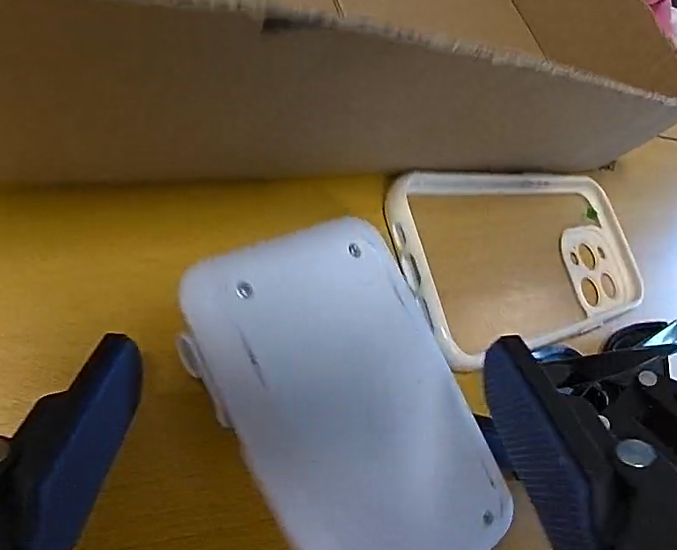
**So how far away from us is the spot at [449, 440] in this picture?
1) 20.6 cm 2) 14.5 cm**
2)

**How far does the spot at [274, 441] lie from the point of view of this shot?
1) 57.3 cm 2) 5.8 cm 3) 12.4 cm 4) 26.6 cm**
3)

**For this image, is the camera closer to the spot at [29, 213] or not, when compared with the spot at [463, 114]?
1) Yes 2) No**
1)

**Estimate the distance that separates the spot at [463, 114] and the spot at [474, 221].
1) 3.3 cm 2) 11.2 cm 3) 5.0 cm 4) 7.5 cm**
4)

**More than 32 cm between the camera and the spot at [566, 271]?
1) Yes 2) No**
2)

**Where along the depth axis is the spot at [474, 221], counting from the camera?
1) 14.0 cm 2) 22.0 cm 3) 34.6 cm**
2)

**Say the depth of the spot at [599, 150].
1) 12.3 cm 2) 99.8 cm 3) 24.8 cm 4) 49.7 cm**
3)

